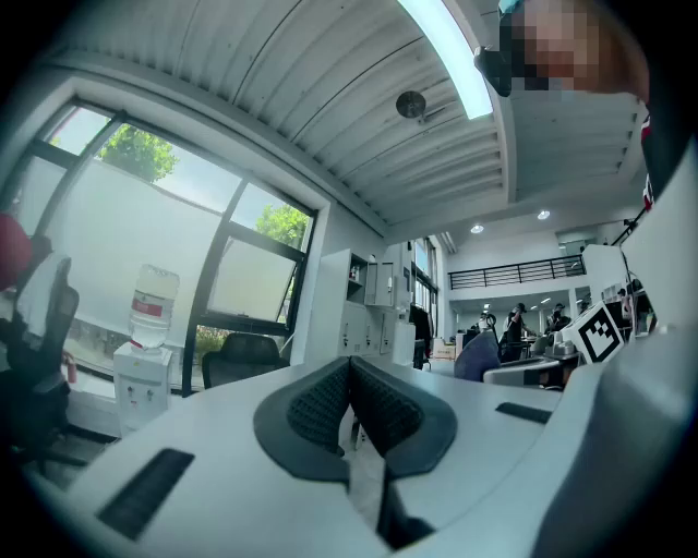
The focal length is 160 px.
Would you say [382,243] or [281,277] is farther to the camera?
[382,243]

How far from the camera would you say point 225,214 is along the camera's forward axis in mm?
1355

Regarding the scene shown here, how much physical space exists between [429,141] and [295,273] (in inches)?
85.81

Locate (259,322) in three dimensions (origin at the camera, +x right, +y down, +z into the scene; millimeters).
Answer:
(-912, 472, 1534)

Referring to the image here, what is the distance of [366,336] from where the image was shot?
61.35 inches

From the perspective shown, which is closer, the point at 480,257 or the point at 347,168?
the point at 347,168

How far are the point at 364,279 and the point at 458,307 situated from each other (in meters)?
7.566

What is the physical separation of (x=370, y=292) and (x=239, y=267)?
4.567ft

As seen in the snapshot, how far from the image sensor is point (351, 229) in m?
2.331

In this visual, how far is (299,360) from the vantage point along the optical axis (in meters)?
1.560

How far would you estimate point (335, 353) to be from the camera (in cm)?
126.0

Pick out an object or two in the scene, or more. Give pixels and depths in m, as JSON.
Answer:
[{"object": "chair", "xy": [242, 356], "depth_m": 0.880}]

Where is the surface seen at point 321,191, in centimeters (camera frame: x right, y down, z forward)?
(-34.9, -108.5, 196.2)

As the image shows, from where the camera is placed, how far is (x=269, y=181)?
1.730 m

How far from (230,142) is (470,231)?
876.8cm

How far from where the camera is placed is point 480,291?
19.729 ft

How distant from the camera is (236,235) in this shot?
144.1 centimetres

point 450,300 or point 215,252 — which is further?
point 450,300
